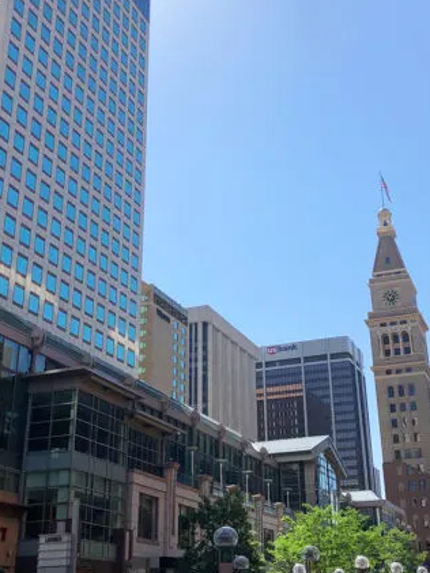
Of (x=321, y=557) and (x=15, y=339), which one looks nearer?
(x=15, y=339)

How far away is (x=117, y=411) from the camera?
184ft

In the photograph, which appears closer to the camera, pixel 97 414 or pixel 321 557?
pixel 97 414

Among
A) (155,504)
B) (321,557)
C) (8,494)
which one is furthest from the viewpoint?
(321,557)

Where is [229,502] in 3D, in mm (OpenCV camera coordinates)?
(1037, 15338, 57075)

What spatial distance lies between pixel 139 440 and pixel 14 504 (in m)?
11.9

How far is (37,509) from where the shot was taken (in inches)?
1980

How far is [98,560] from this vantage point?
2000 inches

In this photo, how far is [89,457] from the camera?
169 ft

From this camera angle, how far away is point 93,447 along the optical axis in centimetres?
5240

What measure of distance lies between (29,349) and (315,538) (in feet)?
108

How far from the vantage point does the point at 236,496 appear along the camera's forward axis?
58497mm

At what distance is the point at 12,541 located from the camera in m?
49.3

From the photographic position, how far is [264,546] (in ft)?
264

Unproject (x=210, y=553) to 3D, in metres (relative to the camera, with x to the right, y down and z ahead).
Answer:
(-0.30, 18.09, 54.83)

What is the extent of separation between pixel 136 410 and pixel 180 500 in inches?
387

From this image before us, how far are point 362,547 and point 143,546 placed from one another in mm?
28366

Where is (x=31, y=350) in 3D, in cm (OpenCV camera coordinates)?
(-1269, 440, 5542)

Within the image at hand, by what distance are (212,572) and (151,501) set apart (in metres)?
7.29

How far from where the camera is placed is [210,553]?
180ft

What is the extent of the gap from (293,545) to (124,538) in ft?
74.6

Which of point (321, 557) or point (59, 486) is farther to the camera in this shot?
point (321, 557)

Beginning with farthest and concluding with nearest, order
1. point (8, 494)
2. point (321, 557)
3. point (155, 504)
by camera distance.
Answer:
1. point (321, 557)
2. point (155, 504)
3. point (8, 494)
